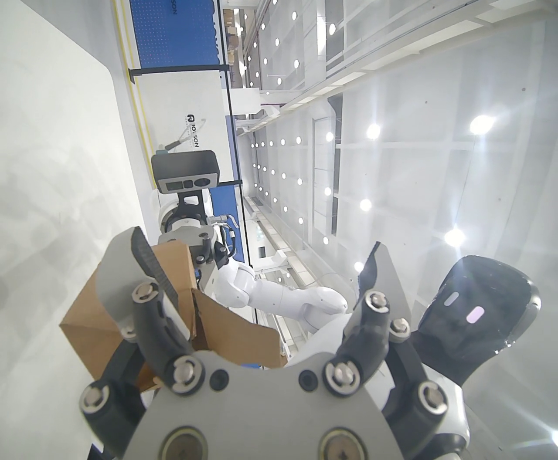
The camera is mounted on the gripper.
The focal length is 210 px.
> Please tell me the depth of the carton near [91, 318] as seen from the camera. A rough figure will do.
12 cm
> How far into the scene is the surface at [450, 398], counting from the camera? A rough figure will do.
33 cm
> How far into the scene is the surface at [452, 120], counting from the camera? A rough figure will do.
301 cm
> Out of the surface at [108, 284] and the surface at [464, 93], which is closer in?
The surface at [108, 284]
